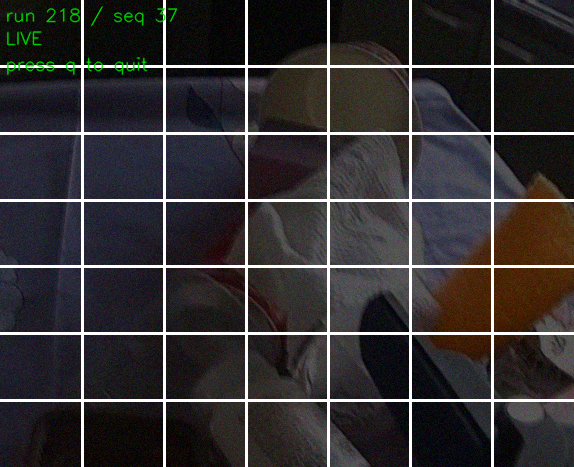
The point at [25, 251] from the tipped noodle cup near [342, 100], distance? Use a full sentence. The direct distance between the point at [25, 251] and the tipped noodle cup near [342, 100] works out to 26.7 cm.
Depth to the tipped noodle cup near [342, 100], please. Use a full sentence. The tipped noodle cup near [342, 100] appears at a camera distance of 40.6 cm.
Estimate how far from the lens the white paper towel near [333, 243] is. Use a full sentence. The white paper towel near [333, 243] sits 31.0 cm from the camera.
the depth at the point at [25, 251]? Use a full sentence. The camera sees the point at [25, 251] at a depth of 34.0 cm.
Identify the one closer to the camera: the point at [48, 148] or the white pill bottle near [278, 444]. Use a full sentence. Of the two, the point at [48, 148] and the white pill bottle near [278, 444], the one nearest the camera is the white pill bottle near [278, 444].
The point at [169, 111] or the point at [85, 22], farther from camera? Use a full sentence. Measured from the camera, the farther of the point at [169, 111] and the point at [85, 22] is the point at [85, 22].
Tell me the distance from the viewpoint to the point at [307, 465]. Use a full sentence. From the lens, the point at [307, 465] is about 18.7 cm away.
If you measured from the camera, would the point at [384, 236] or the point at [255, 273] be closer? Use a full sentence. In the depth comparison of the point at [384, 236] and the point at [255, 273], the closer one is the point at [255, 273].
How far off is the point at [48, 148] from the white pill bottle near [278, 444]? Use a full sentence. The 3D distance between the white pill bottle near [278, 444] and the point at [48, 148] comes to 36.0 cm.
